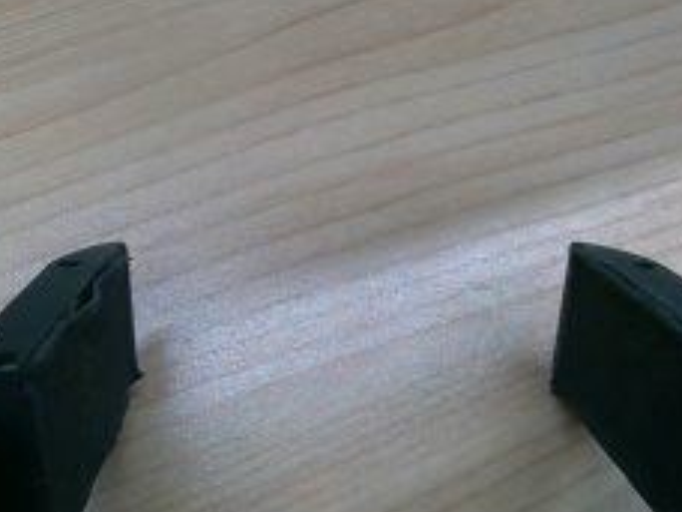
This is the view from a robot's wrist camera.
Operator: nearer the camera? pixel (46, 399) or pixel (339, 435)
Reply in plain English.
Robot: That's pixel (46, 399).
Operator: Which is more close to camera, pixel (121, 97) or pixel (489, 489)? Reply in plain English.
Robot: It looks like pixel (489, 489) is nearer.
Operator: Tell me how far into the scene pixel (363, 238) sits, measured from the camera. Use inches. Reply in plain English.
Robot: That's 4.7 inches.
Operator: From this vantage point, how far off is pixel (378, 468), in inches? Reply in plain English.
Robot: I'd say 4.0 inches.
